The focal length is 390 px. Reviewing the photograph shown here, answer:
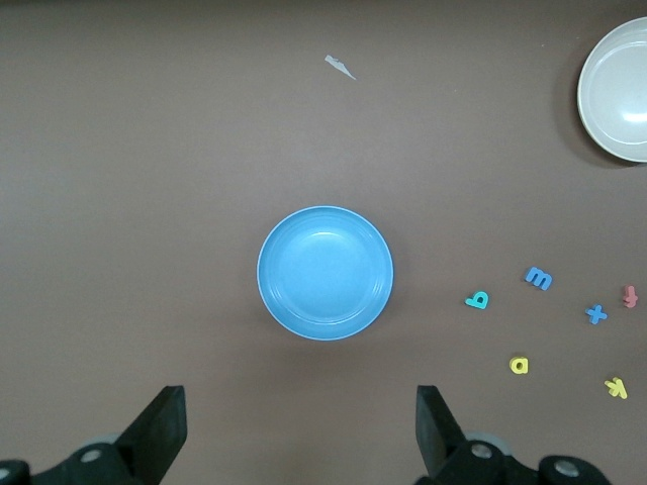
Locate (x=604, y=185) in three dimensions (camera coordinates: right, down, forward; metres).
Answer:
(0.411, -0.091, 0.575)

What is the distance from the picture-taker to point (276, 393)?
61.0cm

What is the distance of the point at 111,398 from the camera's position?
61.6cm

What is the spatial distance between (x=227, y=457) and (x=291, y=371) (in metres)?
0.176

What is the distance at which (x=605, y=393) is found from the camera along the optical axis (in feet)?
1.962

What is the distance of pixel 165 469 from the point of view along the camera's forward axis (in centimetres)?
12.9

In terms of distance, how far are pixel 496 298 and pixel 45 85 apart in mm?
750

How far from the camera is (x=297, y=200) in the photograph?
58.8cm

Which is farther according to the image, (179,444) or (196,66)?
(196,66)

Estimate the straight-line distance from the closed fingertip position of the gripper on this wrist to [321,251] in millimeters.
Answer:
425

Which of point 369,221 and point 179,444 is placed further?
point 369,221

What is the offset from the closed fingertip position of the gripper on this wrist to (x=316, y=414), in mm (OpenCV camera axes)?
(-5, 201, 447)

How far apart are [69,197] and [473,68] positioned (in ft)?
2.087

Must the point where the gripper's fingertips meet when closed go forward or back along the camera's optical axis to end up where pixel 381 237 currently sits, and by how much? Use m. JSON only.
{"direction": "forward", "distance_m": 0.396}

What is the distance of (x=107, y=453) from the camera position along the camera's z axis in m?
0.105

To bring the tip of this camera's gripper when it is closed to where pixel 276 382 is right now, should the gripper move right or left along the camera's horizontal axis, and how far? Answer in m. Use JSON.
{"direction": "left", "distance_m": 0.068}

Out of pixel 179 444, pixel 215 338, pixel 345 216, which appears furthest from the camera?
pixel 215 338

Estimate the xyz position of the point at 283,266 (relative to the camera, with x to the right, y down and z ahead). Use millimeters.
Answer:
(-65, 29, 588)

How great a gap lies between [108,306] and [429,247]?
1.647ft

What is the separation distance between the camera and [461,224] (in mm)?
585

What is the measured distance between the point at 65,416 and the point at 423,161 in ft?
2.260

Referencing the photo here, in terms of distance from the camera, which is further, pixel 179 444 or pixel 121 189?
pixel 121 189

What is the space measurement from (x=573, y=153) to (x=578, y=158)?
11 millimetres

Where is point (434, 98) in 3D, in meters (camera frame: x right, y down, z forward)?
(0.158, -0.218, 0.572)

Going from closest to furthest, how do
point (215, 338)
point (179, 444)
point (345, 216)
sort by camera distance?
point (179, 444) < point (345, 216) < point (215, 338)

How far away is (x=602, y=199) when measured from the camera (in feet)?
1.892

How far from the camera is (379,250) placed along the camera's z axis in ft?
1.878
